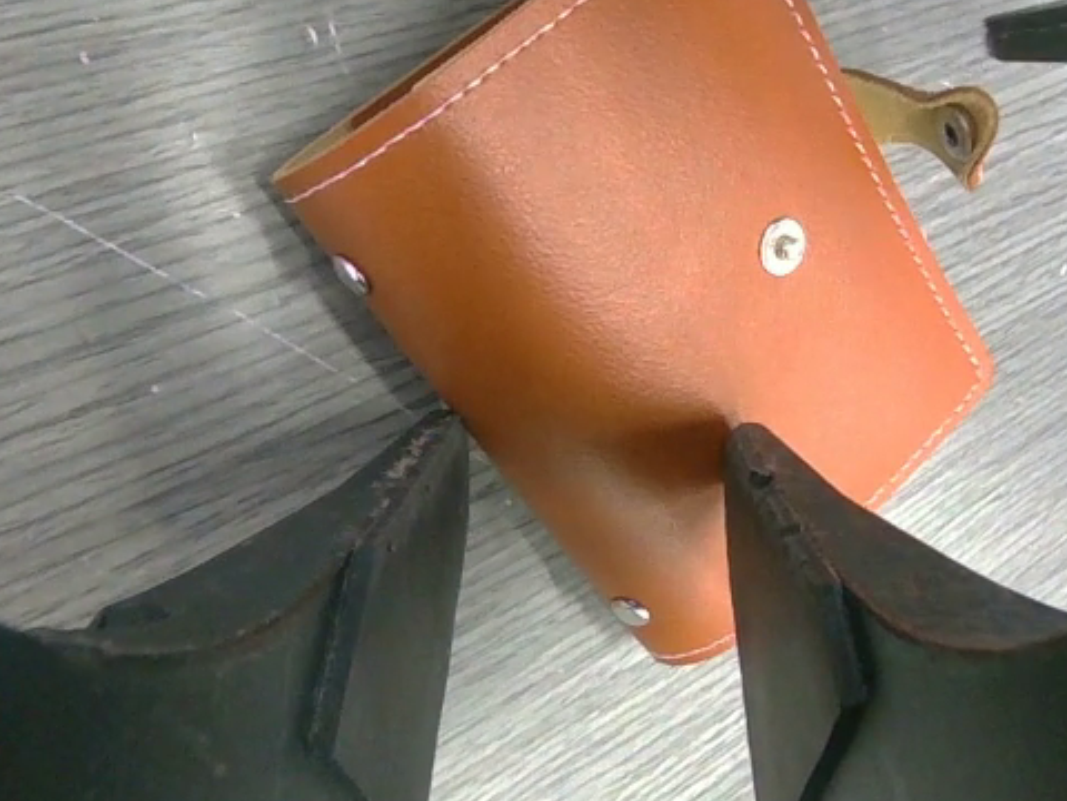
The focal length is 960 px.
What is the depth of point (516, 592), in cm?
16.1
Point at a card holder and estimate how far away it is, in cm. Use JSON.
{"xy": [603, 208], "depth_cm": 13.0}
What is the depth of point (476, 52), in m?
0.118
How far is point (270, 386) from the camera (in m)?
0.137
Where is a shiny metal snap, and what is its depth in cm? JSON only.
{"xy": [785, 241], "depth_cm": 14.6}
